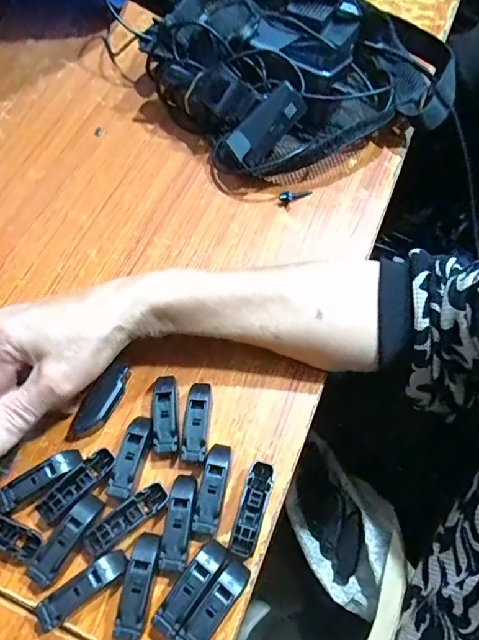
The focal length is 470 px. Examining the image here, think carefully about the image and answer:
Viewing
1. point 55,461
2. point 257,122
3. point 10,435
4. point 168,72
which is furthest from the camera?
point 168,72

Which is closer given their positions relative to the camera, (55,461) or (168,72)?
(55,461)

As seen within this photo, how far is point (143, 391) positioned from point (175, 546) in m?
0.108

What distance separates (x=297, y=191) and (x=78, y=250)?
0.201m

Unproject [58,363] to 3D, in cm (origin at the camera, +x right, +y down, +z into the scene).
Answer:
(-10.9, 2.6, 28.1)

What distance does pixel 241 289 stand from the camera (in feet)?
1.031

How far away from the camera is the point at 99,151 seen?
45.5 centimetres

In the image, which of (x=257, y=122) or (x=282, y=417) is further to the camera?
(x=257, y=122)

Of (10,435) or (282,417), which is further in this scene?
(282,417)

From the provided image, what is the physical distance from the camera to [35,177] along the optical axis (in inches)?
17.51

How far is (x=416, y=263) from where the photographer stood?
0.318m

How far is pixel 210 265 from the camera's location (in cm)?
39.5

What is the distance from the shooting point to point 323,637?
596mm

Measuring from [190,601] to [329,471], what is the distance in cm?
21.4

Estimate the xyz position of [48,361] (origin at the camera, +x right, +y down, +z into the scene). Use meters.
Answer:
(-0.115, 0.025, 0.282)

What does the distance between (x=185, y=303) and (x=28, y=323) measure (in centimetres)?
9.7

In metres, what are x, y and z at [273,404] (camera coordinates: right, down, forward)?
(0.024, 0.060, 0.335)

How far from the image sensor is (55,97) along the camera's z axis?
1.628 feet

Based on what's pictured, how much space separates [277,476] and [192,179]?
0.897 ft

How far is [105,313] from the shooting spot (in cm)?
29.7

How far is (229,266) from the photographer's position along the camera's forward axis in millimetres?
393

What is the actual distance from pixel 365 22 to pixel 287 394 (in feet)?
1.248

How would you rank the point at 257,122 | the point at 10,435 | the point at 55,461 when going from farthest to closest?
1. the point at 257,122
2. the point at 55,461
3. the point at 10,435
